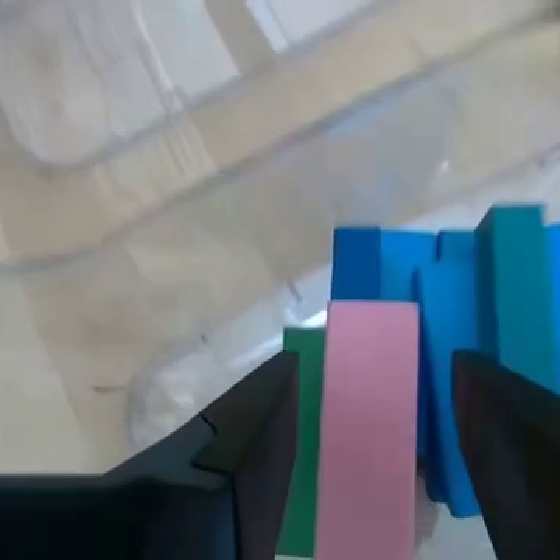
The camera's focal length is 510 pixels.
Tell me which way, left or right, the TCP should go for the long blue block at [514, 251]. right
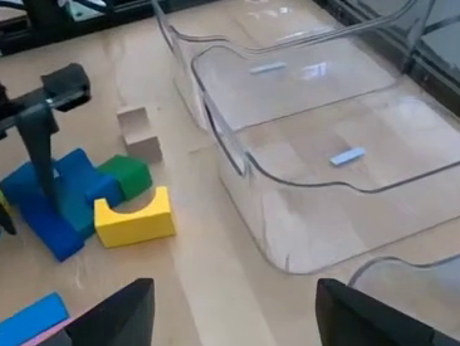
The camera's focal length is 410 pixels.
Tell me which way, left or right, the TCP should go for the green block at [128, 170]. left
